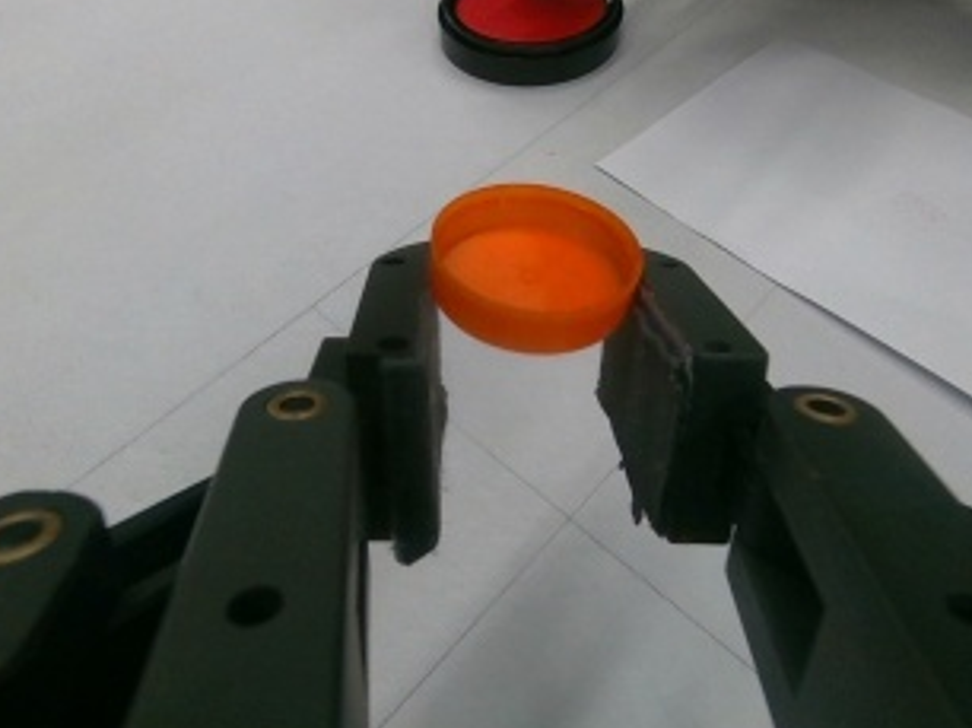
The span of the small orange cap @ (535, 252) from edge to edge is 3 centimeters.
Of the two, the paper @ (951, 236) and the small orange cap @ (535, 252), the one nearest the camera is the small orange cap.
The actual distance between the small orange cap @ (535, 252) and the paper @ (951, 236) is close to 15 centimeters.
